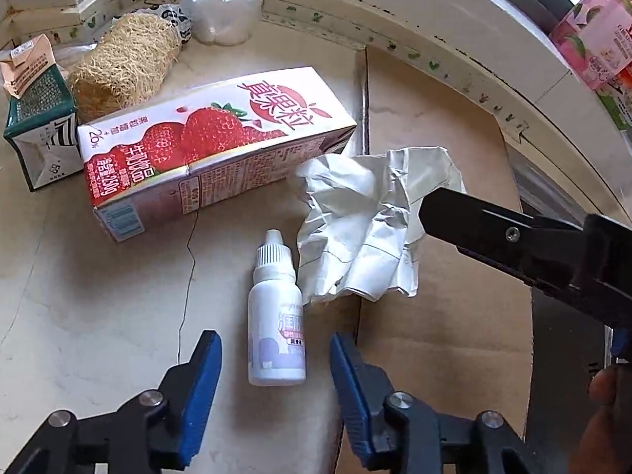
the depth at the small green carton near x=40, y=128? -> 4.1 inches or so.
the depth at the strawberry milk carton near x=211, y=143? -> 5.1 inches or so.
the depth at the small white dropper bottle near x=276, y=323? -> 4.7 inches or so.
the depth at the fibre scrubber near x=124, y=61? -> 5.0 inches or so.
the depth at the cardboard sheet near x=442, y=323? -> 6.2 inches or so.
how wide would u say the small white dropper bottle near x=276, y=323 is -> 0.9 inches wide.
